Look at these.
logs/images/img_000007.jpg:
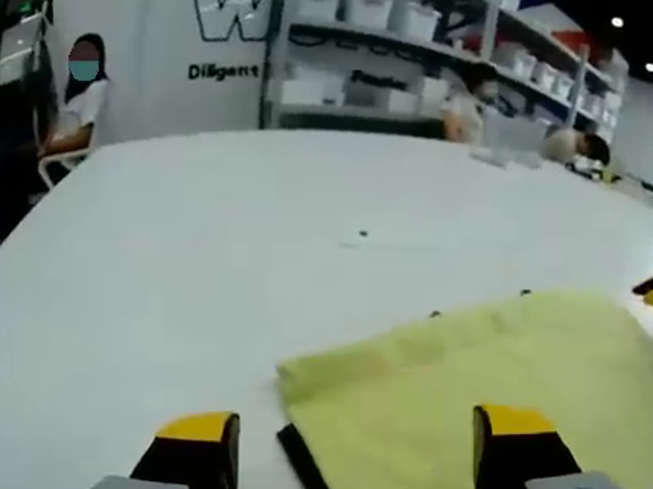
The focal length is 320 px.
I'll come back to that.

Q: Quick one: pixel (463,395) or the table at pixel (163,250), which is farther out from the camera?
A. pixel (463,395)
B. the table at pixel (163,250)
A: B.
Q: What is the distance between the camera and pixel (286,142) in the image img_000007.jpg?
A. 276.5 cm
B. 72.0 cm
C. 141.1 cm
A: B.
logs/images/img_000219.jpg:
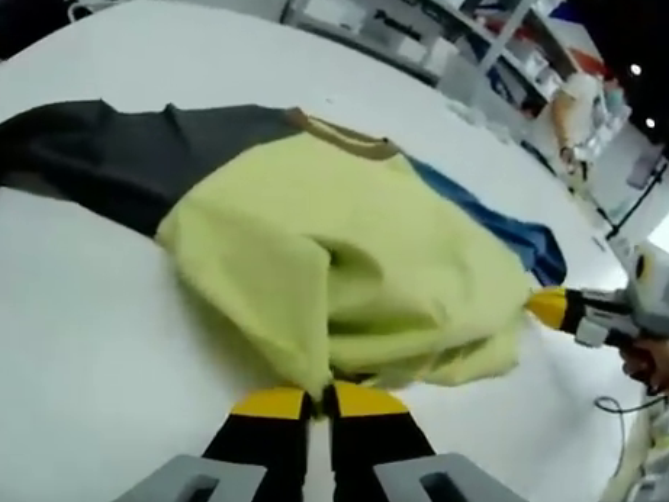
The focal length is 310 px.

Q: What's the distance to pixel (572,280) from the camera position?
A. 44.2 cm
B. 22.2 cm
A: A.
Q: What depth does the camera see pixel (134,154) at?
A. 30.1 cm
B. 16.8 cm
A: B.
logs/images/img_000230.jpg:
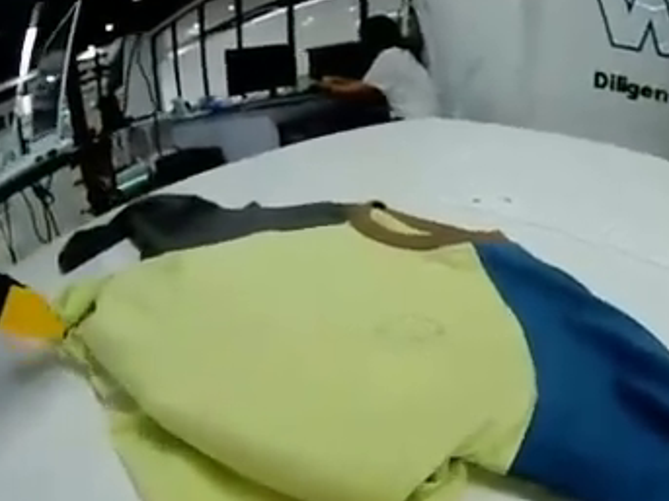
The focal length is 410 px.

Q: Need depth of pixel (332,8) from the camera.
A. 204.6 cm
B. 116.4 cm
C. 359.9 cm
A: C.
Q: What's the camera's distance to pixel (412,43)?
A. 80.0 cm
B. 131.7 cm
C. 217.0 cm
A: C.
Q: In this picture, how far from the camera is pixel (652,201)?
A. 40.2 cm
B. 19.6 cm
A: A.
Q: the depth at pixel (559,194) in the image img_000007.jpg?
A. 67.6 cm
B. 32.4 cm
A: A.
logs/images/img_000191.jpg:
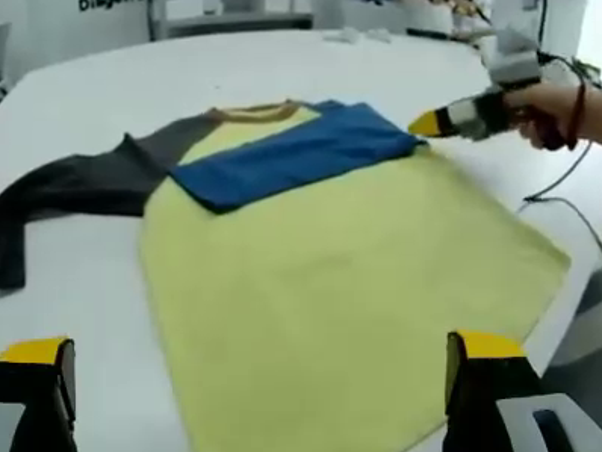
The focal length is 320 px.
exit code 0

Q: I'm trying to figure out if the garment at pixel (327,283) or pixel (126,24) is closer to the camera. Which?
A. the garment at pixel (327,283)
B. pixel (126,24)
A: A.
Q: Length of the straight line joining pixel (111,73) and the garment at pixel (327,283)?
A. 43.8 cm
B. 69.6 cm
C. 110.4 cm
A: B.
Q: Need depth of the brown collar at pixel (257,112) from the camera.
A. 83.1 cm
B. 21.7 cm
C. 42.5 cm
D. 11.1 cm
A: C.
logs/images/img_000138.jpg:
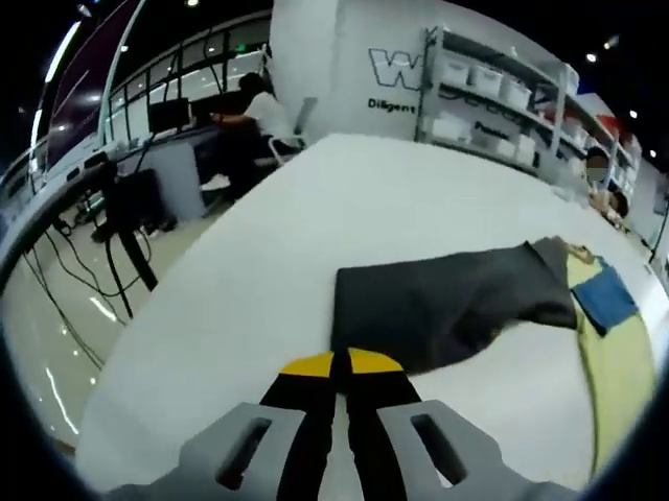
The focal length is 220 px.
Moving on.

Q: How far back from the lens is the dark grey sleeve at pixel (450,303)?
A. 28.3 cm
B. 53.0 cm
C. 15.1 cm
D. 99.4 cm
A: C.
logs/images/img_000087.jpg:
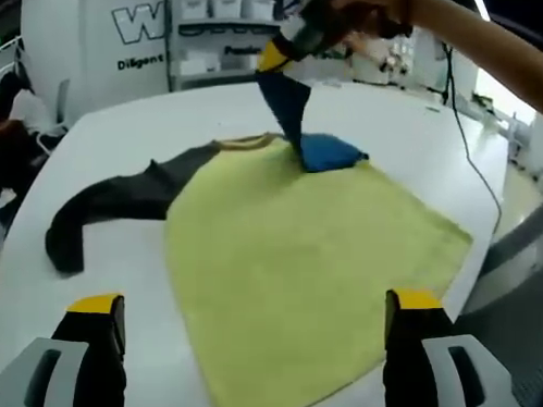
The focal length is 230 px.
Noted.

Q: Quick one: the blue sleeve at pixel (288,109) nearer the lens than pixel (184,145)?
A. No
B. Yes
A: B.
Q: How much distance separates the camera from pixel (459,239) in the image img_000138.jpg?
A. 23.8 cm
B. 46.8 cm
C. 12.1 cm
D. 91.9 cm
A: A.
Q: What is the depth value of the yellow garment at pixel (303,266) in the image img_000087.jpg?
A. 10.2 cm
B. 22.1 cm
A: B.
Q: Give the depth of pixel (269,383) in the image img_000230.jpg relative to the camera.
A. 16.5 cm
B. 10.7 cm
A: A.
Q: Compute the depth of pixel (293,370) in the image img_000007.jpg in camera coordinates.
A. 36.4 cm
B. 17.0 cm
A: B.
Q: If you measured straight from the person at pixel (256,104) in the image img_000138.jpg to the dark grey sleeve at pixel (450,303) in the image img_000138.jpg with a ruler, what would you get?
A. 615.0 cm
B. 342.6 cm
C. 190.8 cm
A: C.
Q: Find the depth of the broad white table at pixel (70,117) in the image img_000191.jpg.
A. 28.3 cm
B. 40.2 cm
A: B.
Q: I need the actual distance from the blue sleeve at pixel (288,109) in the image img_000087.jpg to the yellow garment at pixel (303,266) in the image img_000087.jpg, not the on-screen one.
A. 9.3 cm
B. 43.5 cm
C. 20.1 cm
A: C.
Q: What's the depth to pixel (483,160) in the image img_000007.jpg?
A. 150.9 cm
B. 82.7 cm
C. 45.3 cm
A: B.
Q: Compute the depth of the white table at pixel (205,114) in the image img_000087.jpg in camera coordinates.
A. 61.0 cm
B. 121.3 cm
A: A.
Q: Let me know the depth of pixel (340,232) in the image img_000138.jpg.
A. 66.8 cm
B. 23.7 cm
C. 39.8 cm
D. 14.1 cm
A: B.
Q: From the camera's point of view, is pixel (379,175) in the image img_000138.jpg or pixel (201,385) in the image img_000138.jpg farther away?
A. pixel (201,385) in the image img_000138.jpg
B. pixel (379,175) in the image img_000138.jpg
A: B.
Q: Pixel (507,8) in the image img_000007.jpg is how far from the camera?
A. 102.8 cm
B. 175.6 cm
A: B.
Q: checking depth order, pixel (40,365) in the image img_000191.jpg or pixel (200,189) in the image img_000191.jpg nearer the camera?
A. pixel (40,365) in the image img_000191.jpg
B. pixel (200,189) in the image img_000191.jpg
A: A.
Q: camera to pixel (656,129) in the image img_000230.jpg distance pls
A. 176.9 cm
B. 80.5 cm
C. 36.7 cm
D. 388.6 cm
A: A.
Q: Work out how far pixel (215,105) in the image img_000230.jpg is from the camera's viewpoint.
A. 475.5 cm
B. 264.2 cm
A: B.
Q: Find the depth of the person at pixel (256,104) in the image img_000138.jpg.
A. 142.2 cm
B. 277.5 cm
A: A.
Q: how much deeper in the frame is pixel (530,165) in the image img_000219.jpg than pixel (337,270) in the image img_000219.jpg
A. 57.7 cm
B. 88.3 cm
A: B.
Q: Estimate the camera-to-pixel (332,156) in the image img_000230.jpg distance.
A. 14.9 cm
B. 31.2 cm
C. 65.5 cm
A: C.
